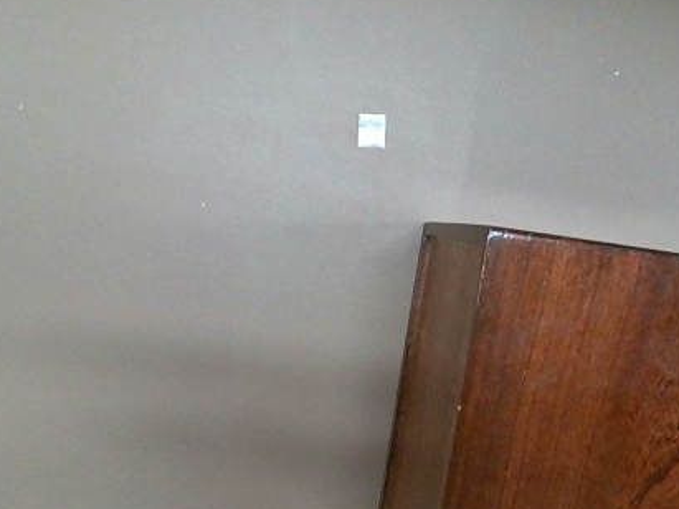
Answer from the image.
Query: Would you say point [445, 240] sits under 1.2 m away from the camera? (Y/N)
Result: Y
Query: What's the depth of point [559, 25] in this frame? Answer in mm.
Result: about 597 mm
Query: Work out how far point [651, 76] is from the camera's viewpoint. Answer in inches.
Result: about 23.9 in
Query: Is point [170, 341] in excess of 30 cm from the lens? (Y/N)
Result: Y
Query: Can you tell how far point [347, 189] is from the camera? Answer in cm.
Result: about 59.3 cm
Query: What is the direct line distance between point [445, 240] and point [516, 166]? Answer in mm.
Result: about 142 mm
